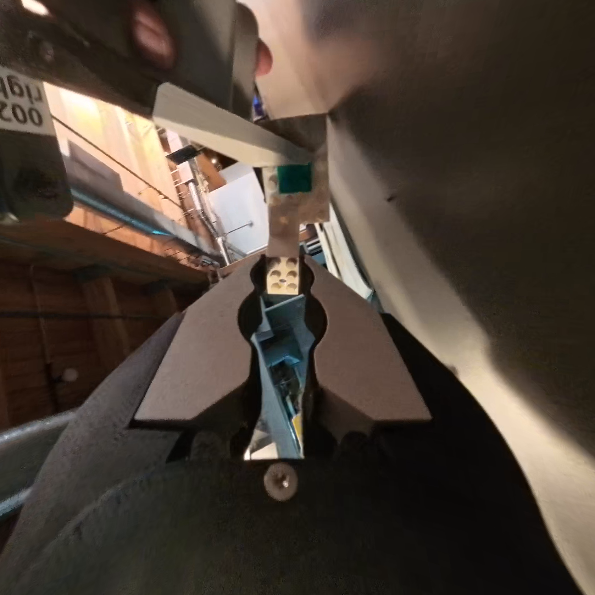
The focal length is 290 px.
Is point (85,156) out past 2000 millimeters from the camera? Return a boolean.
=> True
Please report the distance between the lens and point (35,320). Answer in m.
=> 2.589 meters, roughly.
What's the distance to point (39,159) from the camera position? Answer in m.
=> The depth is 0.153 meters.
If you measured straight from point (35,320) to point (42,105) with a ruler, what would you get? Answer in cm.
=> Just about 337.8 centimeters.
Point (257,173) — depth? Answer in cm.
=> Looks like 114.9 centimeters.
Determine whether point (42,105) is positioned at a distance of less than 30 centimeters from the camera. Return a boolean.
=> True
